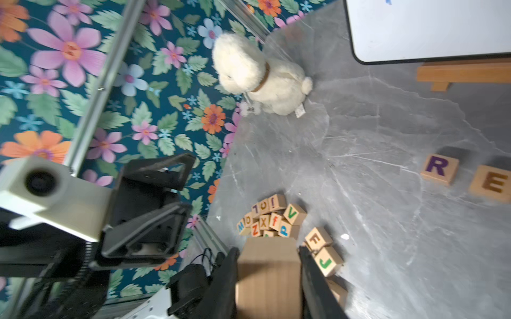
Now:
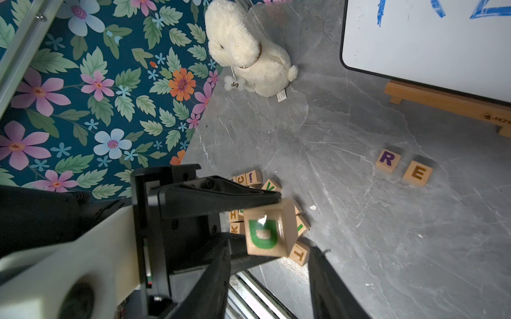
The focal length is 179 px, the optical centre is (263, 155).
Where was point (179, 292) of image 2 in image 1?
out of view
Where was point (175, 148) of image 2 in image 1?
[212, 177]
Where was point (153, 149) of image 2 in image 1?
[192, 181]
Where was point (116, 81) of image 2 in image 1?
[159, 126]
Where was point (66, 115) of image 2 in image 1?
[123, 160]
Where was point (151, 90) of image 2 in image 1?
[186, 128]
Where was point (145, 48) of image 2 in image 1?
[179, 94]
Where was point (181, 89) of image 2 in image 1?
[212, 123]
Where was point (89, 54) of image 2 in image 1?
[137, 109]
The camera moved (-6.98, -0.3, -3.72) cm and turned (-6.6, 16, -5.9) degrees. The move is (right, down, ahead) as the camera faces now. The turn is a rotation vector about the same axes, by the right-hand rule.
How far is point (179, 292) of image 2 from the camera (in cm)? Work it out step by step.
In image 1: out of view, so can't triangulate
Depth ≈ 12.0 cm
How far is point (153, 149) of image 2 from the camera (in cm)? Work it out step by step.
In image 1: (192, 181)
Lens distortion: small
With the camera's turn undone = (192, 181) rotated by (6.6, -16, 5.9) degrees = (124, 151)
Parallax in x = 124 - 153 = -29 px
Pixels from centre = 124 - 263 = -139 px
Depth = (focal length × move right - pixels from centre × move ahead) / parallax = (179 × (-6.98) - (-139) × (-3.72)) / (-29) = (-1249.42 - 517.08) / (-29) = -1766.5 / (-29) = 60.9 cm
